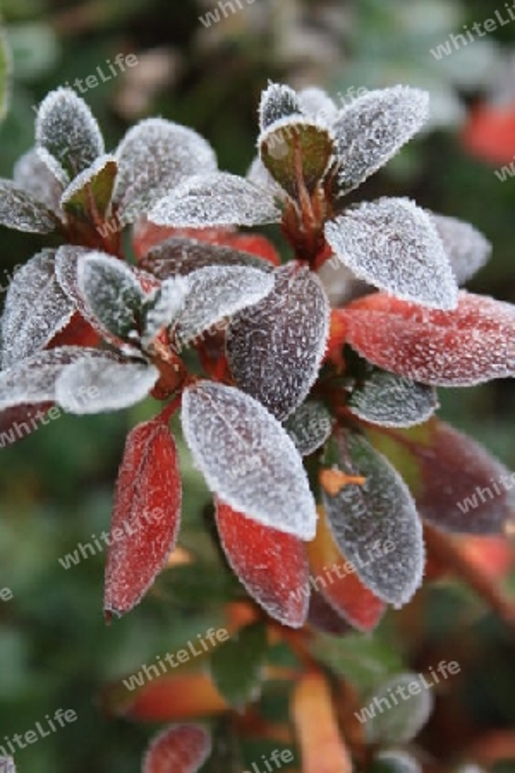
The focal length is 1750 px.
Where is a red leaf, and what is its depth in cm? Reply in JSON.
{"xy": [143, 516], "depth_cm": 21.1}
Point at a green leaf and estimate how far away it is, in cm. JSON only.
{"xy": [375, 521], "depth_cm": 22.7}
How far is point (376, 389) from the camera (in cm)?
22.3
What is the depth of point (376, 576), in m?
0.225
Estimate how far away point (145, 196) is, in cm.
23.2
